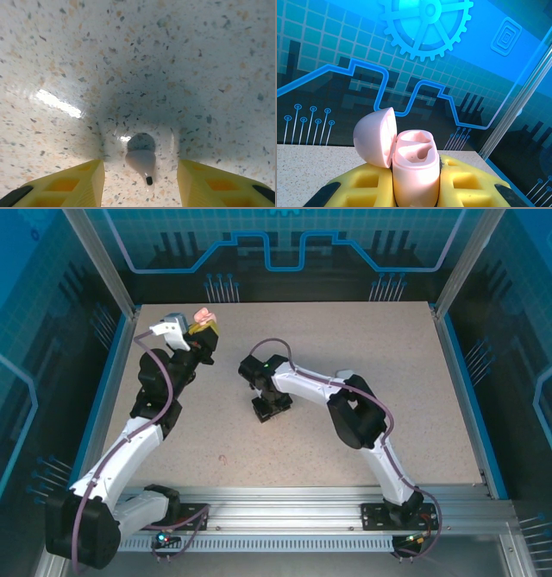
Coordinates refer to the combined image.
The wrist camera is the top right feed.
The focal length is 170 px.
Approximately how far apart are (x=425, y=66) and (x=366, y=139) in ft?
1.650

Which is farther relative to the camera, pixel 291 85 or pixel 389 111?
pixel 291 85

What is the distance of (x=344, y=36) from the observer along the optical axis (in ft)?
1.373

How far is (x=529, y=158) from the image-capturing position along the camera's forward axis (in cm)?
73.8

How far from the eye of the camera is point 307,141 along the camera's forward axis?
0.508 m

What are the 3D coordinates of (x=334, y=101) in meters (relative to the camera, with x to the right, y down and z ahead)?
(-0.233, -0.005, 0.485)

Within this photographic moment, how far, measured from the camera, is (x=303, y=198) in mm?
373

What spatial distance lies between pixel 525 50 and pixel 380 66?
60.3 centimetres

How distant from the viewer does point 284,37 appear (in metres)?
0.374

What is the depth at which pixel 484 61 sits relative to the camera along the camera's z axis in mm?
630

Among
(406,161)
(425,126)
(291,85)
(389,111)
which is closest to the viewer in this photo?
(406,161)

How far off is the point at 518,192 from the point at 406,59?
746 millimetres

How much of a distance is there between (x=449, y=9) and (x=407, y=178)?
53.2cm

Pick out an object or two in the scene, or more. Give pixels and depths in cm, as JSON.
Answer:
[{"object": "open pink charging case", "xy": [415, 166], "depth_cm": 6.2}]

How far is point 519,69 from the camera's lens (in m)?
0.725

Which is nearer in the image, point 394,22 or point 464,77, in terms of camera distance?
point 394,22

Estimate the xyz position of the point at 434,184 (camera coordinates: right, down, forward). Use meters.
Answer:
(0.008, 0.032, 0.065)

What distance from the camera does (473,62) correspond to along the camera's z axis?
0.614 m
